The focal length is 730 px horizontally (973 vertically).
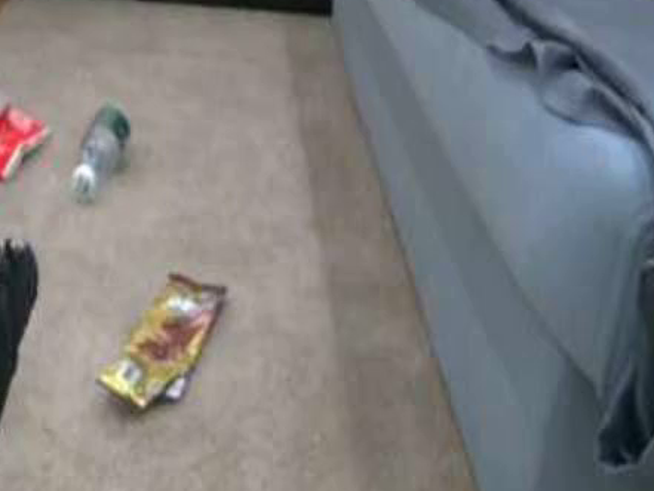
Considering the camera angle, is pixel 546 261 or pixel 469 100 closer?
pixel 546 261

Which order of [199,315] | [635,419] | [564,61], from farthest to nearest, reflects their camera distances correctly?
[199,315] > [564,61] > [635,419]

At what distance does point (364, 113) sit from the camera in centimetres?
133.8

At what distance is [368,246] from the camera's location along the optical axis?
1.017 metres

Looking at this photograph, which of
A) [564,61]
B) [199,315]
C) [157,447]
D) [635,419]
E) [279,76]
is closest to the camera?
[635,419]

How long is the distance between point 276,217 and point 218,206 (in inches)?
3.39

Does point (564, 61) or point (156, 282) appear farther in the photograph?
point (156, 282)

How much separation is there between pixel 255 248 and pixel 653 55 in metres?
0.544

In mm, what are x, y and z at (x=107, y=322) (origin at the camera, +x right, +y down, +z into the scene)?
(-252, 67, 811)

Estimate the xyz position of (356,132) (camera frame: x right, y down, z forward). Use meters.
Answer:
(0.052, -0.153, 1.340)

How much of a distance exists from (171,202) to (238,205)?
9.8cm

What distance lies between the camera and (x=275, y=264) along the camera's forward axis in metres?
0.953

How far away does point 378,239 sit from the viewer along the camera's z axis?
1.035 meters

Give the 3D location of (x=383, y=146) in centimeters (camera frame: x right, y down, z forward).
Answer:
(8.6, -11.5, 114.2)

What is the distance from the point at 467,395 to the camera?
71.5 centimetres

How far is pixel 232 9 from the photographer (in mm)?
1888

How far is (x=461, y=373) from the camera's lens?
74.0 centimetres

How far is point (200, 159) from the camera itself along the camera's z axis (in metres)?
1.175

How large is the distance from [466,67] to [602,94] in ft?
0.658

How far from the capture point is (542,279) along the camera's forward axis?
52.2 cm

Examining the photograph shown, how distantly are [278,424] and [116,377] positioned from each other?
16.5cm

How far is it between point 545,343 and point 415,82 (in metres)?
0.387
